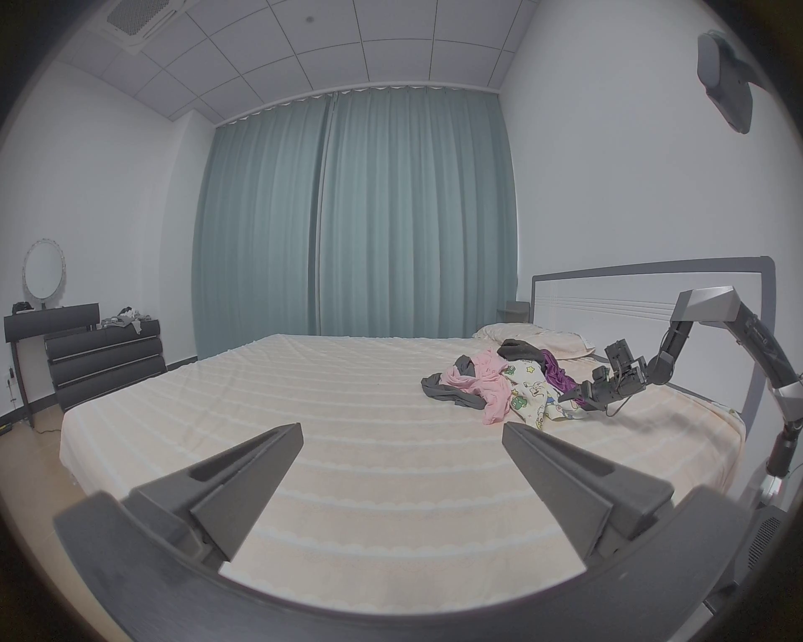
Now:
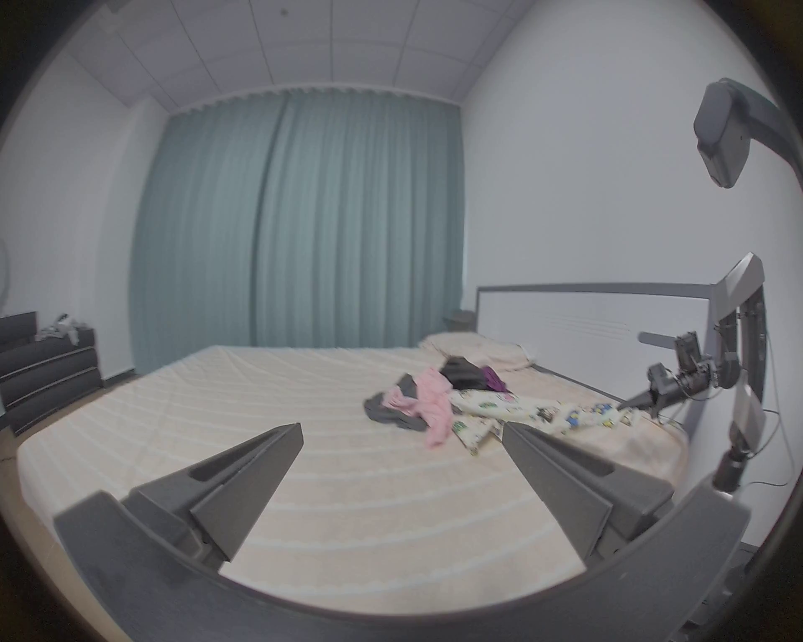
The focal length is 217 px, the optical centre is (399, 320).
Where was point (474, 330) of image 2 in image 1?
[530, 321]
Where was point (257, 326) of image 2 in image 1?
[315, 317]
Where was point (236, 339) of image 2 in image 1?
[296, 329]
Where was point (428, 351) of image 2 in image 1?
[484, 341]
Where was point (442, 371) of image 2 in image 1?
[500, 352]
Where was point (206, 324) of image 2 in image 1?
[267, 316]
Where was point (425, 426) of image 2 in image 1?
[484, 403]
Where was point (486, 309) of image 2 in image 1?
[541, 299]
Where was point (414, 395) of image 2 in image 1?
[472, 374]
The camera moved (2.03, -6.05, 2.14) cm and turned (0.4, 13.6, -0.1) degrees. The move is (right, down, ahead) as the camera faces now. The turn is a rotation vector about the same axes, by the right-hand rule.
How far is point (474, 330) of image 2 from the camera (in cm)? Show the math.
Same point in image 1: (530, 321)
Lens distortion: too large to triangulate
Depth by eye ≈ 166.6 cm
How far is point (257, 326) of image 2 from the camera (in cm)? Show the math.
Same point in image 1: (315, 317)
Lens distortion: too large to triangulate
Depth by eye ≈ 155.5 cm
